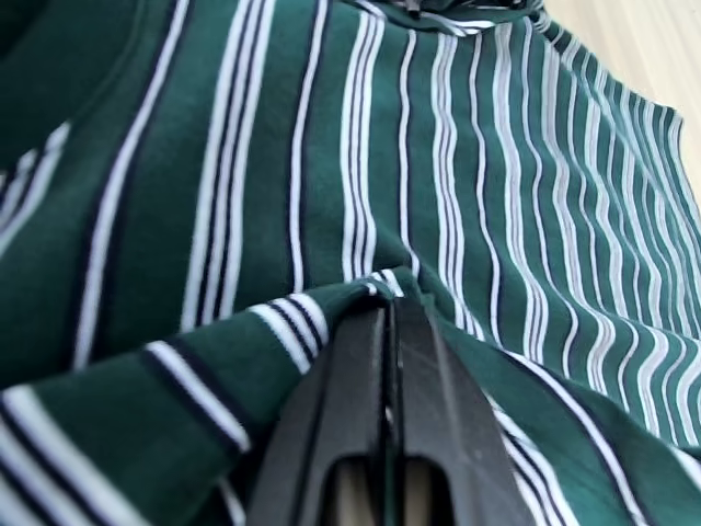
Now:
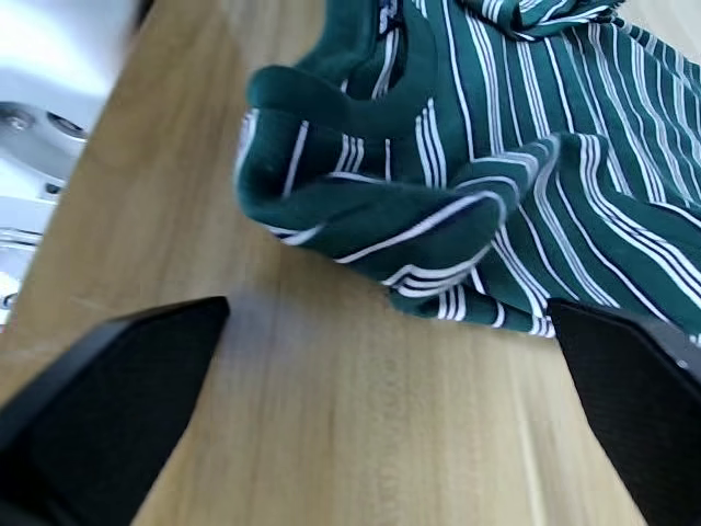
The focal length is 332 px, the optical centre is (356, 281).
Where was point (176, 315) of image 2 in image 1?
on the gripper
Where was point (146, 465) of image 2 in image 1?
on the gripper
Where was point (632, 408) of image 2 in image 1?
on the gripper
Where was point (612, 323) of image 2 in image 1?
on the gripper
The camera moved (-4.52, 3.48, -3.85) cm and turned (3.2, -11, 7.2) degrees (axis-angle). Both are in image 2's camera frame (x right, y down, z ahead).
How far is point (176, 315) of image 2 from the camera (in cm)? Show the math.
In image 1: it moves with the camera, so can't triangulate
Estimated depth ≈ 7.5 cm
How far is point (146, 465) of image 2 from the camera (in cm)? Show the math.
In image 1: it moves with the camera, so can't triangulate
Estimated depth ≈ 6.5 cm
